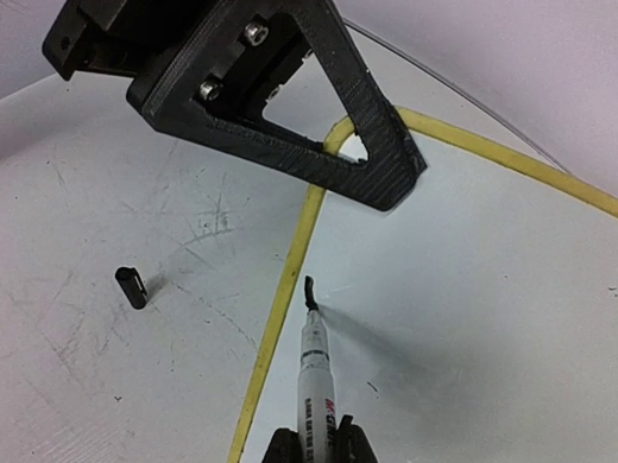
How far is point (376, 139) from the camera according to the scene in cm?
11.2

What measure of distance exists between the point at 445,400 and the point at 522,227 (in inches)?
2.58

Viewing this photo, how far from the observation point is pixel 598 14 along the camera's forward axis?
0.336 metres

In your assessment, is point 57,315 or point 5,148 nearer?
point 57,315

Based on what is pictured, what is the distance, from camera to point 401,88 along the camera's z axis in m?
0.483

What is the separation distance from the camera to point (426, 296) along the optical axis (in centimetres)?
12.4

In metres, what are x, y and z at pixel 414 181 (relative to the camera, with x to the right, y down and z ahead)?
(0.030, -0.015, 0.115)

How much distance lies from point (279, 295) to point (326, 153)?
0.174 ft

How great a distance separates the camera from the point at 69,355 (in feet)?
0.790

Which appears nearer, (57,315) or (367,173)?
(367,173)

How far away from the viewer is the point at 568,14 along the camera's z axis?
1.201ft

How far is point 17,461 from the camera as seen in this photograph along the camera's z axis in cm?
18.9

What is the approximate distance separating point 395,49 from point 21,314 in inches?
23.34

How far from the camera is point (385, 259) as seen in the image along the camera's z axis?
126 millimetres

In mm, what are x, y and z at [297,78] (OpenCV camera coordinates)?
(-14, -182, 467)

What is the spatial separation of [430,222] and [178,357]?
20.1 cm

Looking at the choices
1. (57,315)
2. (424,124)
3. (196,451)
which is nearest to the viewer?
(424,124)

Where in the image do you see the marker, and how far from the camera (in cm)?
[315,363], 11.0 cm
